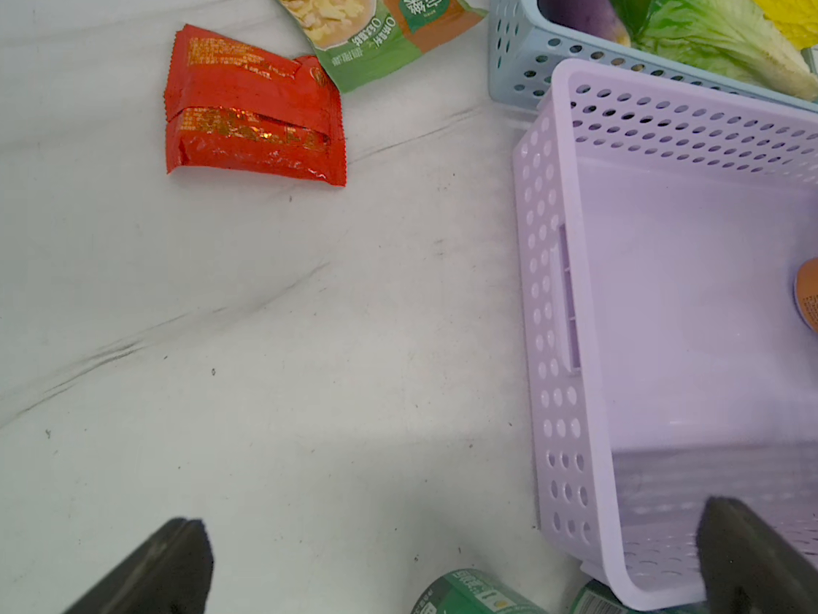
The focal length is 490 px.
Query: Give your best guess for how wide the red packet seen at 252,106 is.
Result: Probably around 7 cm.
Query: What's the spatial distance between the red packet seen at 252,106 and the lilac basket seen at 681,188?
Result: ~32 cm
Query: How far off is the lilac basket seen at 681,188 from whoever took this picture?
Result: Maybe 38 cm.
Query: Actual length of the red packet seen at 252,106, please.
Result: around 10 cm
